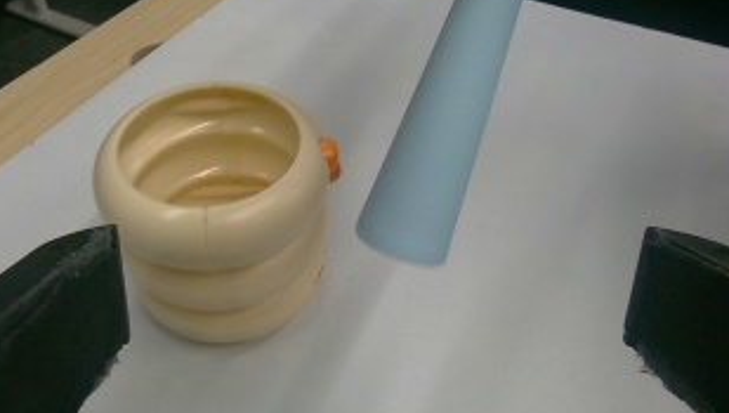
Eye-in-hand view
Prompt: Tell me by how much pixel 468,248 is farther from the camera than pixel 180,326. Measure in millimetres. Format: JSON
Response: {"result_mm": 77}

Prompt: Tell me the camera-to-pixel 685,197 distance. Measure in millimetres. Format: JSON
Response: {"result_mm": 370}

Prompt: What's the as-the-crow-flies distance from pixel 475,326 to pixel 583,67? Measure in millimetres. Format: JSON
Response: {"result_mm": 294}

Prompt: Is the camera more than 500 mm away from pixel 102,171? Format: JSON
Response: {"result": false}

